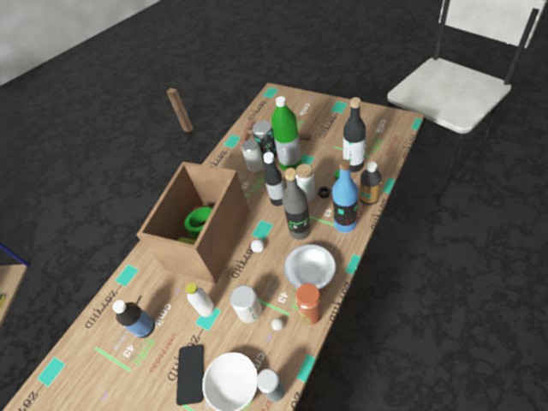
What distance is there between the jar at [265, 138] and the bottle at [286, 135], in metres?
0.13 m.
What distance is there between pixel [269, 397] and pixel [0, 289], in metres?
1.88 m.
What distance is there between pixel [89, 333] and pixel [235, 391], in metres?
0.52 m.
